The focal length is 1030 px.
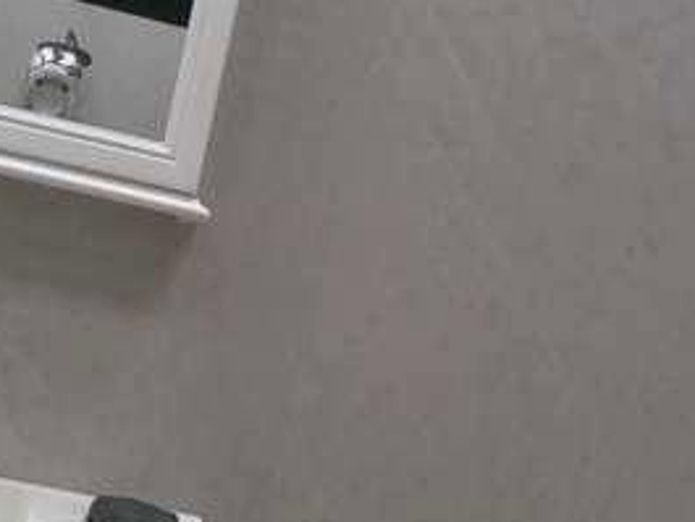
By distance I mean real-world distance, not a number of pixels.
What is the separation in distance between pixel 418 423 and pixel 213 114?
466mm

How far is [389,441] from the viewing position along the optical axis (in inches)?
51.43

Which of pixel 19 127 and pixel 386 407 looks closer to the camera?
pixel 19 127

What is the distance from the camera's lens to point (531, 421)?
1.348 m

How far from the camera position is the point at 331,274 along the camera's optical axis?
1.288 meters

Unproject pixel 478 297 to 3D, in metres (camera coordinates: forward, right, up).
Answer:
(1.331, 0.162, -0.049)

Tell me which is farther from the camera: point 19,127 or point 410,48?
point 410,48

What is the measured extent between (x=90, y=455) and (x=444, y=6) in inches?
27.81

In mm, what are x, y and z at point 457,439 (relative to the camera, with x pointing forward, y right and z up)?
(1326, 139, -232)

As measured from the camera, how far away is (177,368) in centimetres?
124.5

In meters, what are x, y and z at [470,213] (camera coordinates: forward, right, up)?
(1.328, 0.150, 0.057)

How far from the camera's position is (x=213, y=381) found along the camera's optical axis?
1.255 meters

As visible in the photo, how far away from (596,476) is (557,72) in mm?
524

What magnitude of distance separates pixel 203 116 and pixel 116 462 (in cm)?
43.7

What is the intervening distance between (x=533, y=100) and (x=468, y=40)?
0.113m

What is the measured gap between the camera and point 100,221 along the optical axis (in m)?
1.223

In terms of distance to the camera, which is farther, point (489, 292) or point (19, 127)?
point (489, 292)

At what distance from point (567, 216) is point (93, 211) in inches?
23.66

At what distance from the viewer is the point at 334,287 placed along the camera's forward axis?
4.228ft

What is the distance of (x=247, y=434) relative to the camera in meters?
1.266

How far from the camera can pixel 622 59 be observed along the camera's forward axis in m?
1.372
